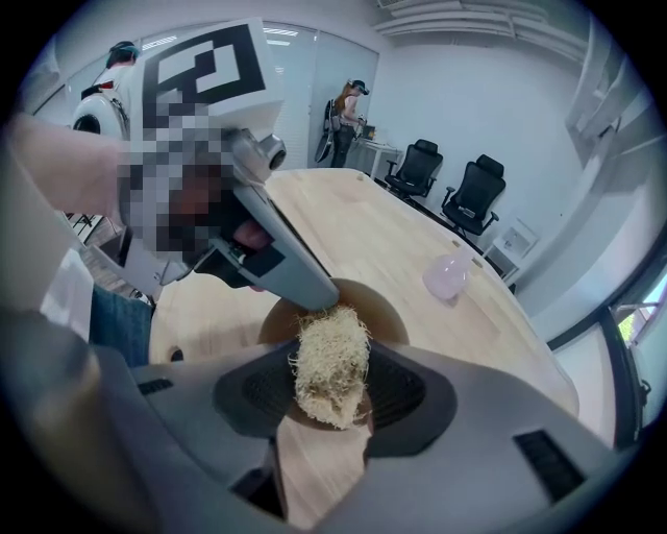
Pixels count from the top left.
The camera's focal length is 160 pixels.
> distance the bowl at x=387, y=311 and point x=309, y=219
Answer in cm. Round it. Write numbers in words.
thirty-one centimetres
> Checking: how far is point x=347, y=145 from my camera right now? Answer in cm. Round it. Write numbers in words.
one hundred ninety-four centimetres
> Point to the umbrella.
not in the image
